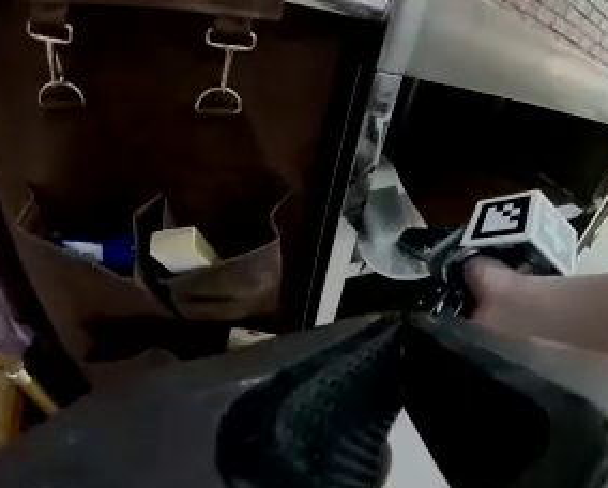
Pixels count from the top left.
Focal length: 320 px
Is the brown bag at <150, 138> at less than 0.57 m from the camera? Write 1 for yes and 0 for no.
1
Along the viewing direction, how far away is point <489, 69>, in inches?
Roughly 9.0 in from the viewpoint.
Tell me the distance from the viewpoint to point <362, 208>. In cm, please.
The depth is 30.4 cm.
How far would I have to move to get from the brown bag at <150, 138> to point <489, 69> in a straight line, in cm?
It comes to 29.0 cm.
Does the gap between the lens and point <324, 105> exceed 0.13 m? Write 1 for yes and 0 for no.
1
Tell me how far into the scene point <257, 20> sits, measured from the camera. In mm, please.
Roughly 179 mm.
